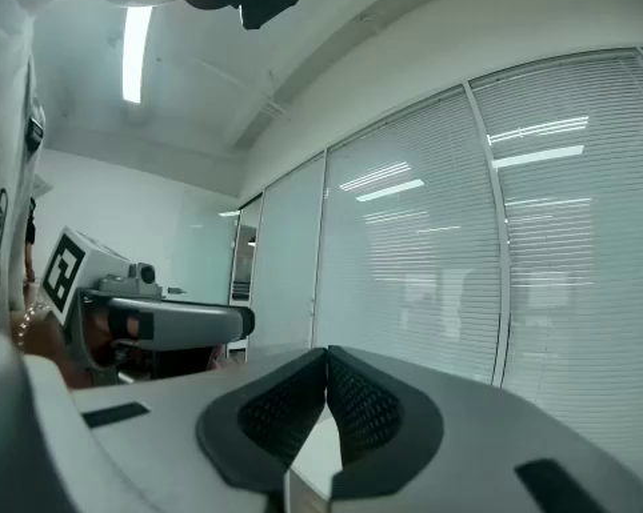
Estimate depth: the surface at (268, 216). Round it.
206 centimeters
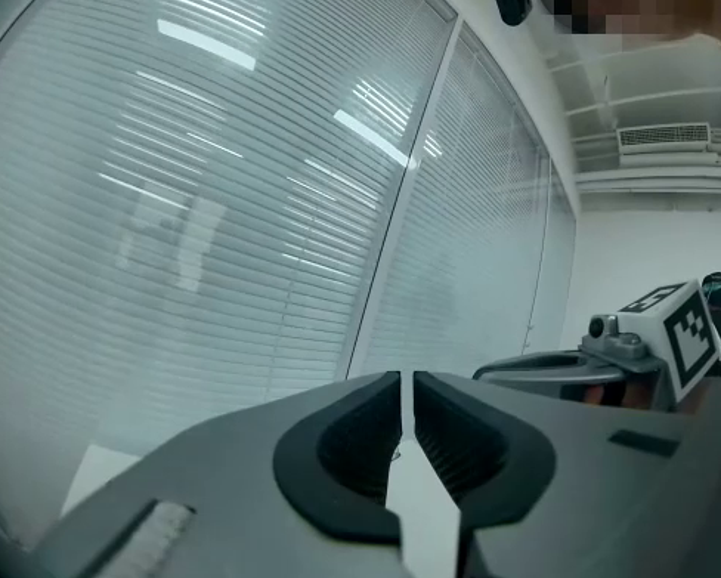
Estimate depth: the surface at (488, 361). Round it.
86 centimeters
